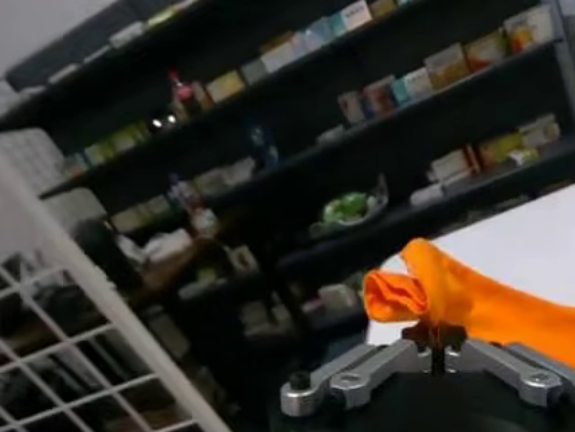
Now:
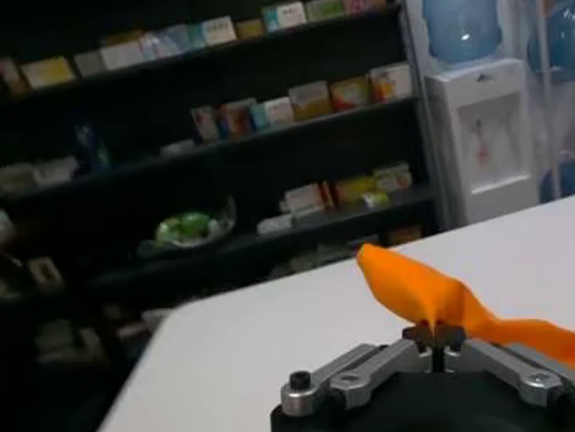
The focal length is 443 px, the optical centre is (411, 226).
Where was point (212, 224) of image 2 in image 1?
[370, 201]
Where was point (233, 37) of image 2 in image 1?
[368, 17]
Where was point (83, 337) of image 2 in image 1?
[275, 313]
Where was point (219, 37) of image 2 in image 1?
[357, 20]
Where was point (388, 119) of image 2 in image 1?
[527, 70]
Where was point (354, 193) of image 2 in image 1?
[500, 153]
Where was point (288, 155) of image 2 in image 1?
[430, 125]
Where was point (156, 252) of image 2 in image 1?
[324, 233]
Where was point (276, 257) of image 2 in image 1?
[429, 228]
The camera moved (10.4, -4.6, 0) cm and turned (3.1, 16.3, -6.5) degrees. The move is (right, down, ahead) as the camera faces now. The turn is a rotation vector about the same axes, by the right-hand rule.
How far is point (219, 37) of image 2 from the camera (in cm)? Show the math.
Same point in image 1: (357, 20)
Lens distortion: small
Corrected for the turn = (357, 20) rotated by (-3.1, -16.3, 6.5) degrees = (249, 23)
Shift in x = 249 - 219 = 30 px
Pixels from centre = 249 - 411 = -162 px
Depth = (focal length * move right - pixels from centre * move ahead) / shift = (443 * 10.4 - (-162) * 0) / 30 = (4607.2 - 0) / 30 = 4607.2 / 30 = 153.6 cm
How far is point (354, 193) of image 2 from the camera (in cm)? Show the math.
Same point in image 1: (500, 153)
Lens distortion: small
Corrected for the turn = (500, 153) rotated by (-3.1, -16.3, 6.5) degrees = (379, 182)
Shift in x = 379 - 354 = 25 px
Pixels from centre = 379 - 411 = -32 px
Depth = (focal length * move right - pixels from centre * move ahead) / shift = (443 * 10.4 - (-32) * 0) / 25 = (4607.2 - 0) / 25 = 4607.2 / 25 = 184.3 cm
